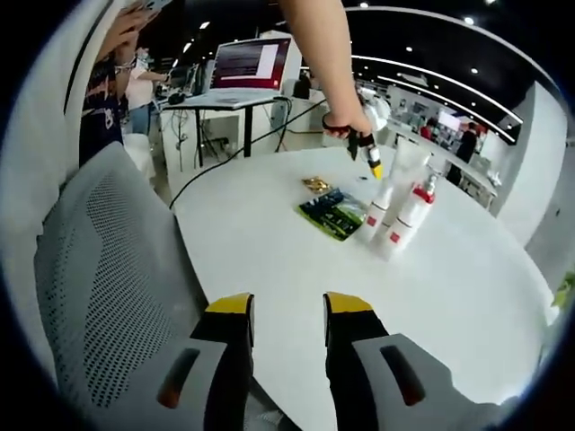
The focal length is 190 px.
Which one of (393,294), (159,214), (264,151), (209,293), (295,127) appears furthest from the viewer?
(295,127)

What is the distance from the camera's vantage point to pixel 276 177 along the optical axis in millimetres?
470

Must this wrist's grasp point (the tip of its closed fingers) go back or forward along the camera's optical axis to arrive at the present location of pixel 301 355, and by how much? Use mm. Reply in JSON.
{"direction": "forward", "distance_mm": 35}

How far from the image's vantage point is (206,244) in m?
0.27

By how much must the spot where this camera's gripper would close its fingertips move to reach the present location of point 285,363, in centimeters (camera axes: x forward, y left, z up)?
(2.5, 1.5, -10.4)

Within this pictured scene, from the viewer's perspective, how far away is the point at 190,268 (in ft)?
0.81

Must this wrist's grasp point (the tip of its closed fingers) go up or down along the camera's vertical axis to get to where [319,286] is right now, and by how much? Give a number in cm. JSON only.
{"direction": "down", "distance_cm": 4.6}

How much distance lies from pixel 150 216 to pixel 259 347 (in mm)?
237

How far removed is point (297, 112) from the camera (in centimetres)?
336.6

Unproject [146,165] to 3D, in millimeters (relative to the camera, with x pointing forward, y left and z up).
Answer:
(1186, 1147, 373)

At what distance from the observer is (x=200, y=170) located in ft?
1.51

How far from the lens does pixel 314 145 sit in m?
3.09

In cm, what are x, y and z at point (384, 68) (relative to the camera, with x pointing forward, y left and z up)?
(382.8, -280.6, 419.0)

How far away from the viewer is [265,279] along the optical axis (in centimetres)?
23.9

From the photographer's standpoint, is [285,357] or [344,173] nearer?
[285,357]

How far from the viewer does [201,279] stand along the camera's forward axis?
222 mm

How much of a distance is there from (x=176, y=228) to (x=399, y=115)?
597.7cm

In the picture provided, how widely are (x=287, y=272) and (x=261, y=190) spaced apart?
0.697 feet

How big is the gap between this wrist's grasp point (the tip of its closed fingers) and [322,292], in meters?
0.12

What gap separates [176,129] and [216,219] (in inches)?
63.44

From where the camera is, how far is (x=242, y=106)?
430mm

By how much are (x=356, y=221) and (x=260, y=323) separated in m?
0.26

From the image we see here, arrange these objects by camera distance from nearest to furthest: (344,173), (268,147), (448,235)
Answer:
(448,235), (344,173), (268,147)

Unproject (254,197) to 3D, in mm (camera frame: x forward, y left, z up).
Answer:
(386, 70, 29)

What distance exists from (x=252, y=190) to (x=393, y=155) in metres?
0.81

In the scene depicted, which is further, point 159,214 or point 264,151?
point 264,151

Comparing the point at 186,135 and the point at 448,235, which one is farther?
the point at 186,135
